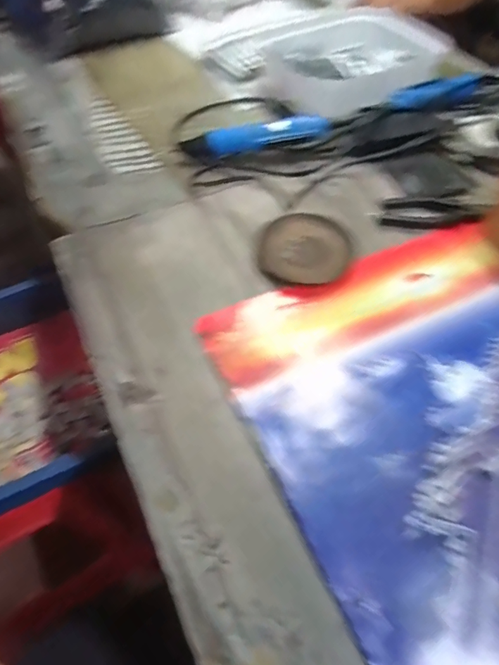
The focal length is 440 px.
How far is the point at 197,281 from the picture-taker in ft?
1.637

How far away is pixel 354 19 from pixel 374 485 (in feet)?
2.749

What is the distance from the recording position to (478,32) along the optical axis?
1.286 meters

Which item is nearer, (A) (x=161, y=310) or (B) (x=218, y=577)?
(B) (x=218, y=577)

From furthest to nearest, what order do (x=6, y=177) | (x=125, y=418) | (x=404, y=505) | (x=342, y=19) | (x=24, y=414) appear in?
(x=6, y=177) → (x=342, y=19) → (x=24, y=414) → (x=125, y=418) → (x=404, y=505)

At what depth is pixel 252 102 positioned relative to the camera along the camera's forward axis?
732 millimetres

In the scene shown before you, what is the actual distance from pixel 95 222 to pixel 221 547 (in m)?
0.407

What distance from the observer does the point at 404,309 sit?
0.471 m

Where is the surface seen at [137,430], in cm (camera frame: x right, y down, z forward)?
(-10.0, 8.7, 38.8)

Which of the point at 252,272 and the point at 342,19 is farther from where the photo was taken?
the point at 342,19

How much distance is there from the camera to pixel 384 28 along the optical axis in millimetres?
812

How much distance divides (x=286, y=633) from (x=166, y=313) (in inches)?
11.96

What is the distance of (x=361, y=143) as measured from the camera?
2.058 ft

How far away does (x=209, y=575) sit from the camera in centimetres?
32.2

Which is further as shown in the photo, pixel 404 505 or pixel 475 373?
pixel 475 373

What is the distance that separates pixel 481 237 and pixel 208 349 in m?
0.368

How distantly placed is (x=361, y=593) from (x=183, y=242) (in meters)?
0.402

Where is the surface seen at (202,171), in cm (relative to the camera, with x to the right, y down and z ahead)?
(-6.5, -22.6, 61.5)

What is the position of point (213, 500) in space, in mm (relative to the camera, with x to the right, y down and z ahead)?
(-29, 136, 355)

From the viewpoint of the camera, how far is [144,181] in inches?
23.93

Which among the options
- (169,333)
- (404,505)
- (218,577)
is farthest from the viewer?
(169,333)

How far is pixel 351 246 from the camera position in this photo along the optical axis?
53.2cm

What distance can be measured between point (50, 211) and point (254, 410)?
0.378 metres
